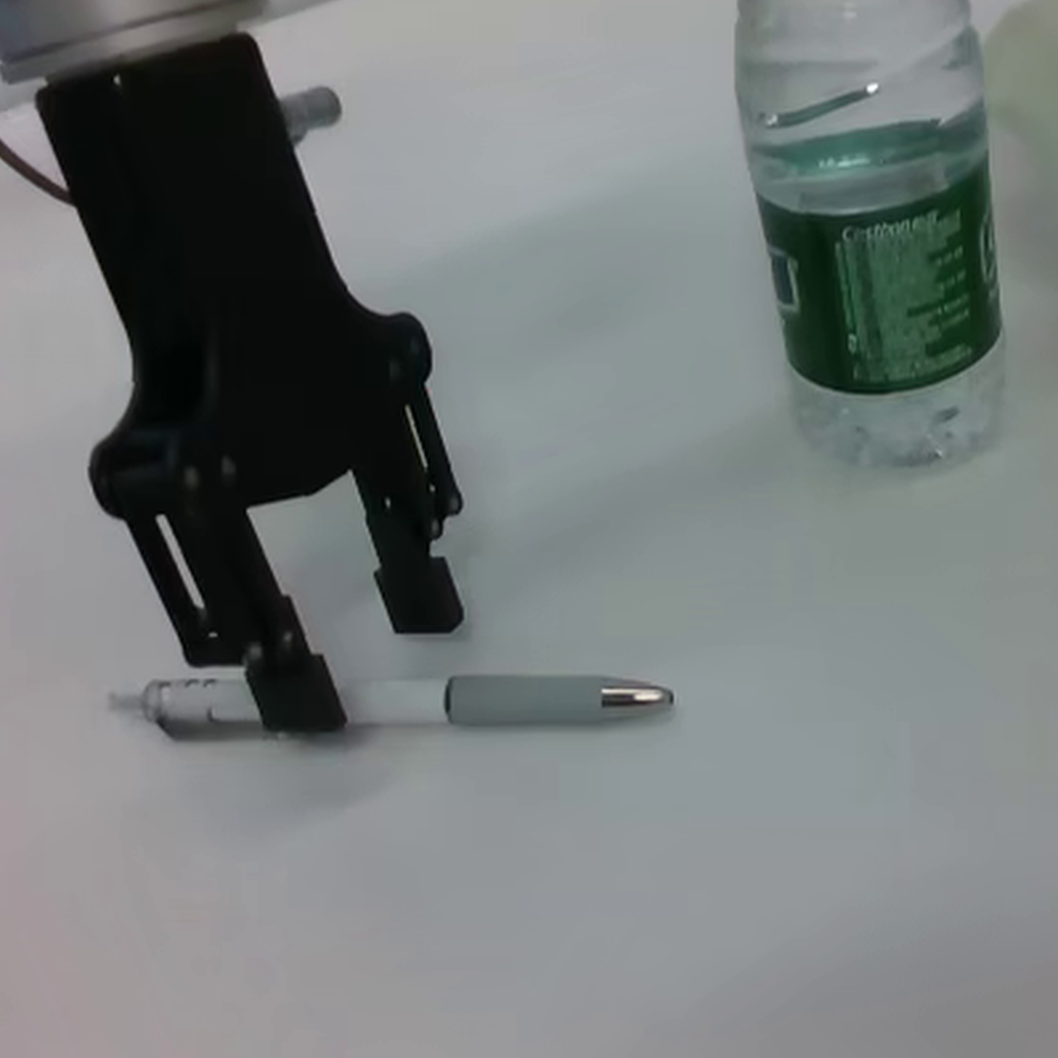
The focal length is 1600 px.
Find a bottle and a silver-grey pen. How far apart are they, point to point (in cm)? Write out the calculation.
Bottle: pixel (860, 51), depth ≈ 36.7 cm
Silver-grey pen: pixel (189, 709), depth ≈ 40.7 cm
Gap across the image ≈ 22.6 cm
Depth gap = 40.7 - 36.7 = 4.0 cm
Total distance = sqrt(gap across the image^2 + depth gap^2) = sqrt(22.6^2 + 4.0^2) = 23.0 cm
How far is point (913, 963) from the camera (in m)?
0.317
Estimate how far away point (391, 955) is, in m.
0.342
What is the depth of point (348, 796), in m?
0.382
